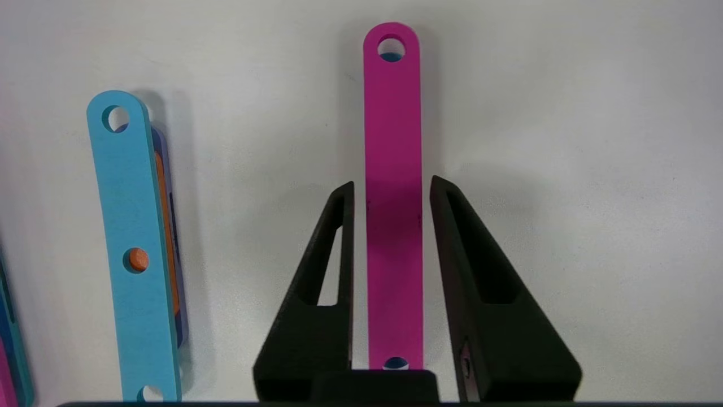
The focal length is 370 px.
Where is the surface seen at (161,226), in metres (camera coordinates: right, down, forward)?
(-0.072, 0.006, 0.130)

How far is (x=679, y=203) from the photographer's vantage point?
0.135 meters

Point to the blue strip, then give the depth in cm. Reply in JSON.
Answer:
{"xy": [135, 249], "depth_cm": 13.1}

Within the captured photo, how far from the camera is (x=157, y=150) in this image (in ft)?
0.443

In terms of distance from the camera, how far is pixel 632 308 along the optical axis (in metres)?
0.136

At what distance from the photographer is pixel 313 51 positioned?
137mm

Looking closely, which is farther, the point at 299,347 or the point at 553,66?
the point at 553,66

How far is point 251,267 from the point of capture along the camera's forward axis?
140 millimetres

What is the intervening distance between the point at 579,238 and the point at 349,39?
0.371ft

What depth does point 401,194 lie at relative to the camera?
0.412 ft

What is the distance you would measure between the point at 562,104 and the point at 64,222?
19.4cm

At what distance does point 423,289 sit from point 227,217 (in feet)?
0.259

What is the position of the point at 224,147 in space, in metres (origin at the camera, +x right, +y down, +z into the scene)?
(-0.053, -0.023, 0.139)

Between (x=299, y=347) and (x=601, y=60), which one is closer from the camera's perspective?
(x=299, y=347)

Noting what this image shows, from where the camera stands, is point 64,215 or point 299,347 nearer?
point 299,347

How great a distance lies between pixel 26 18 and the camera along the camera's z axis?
138 millimetres

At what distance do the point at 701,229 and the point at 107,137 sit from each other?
0.216 m

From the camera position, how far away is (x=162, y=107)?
138 mm
